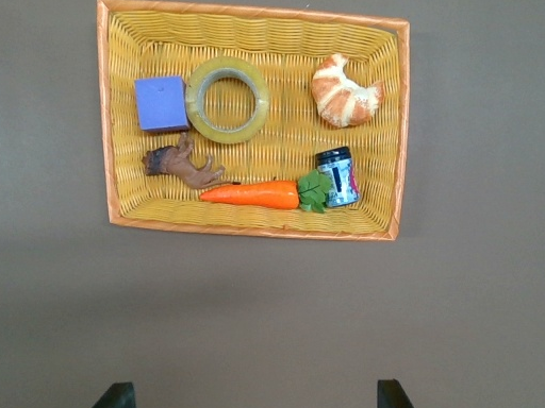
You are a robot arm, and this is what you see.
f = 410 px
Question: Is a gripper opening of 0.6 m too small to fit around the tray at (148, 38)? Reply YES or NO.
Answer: NO

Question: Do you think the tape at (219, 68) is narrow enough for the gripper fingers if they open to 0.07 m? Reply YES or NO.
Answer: NO

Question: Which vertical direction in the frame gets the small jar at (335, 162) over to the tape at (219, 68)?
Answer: up

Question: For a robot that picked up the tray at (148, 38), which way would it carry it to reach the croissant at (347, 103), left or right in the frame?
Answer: right

